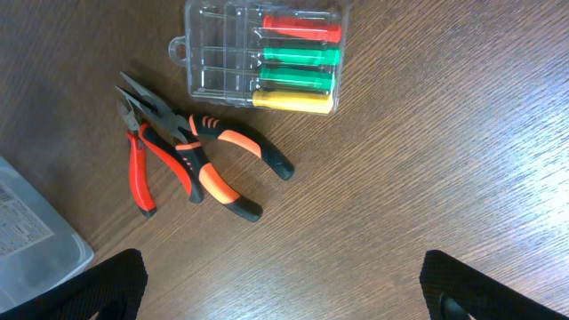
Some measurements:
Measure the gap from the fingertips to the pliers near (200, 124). 16 cm from the fingertips.
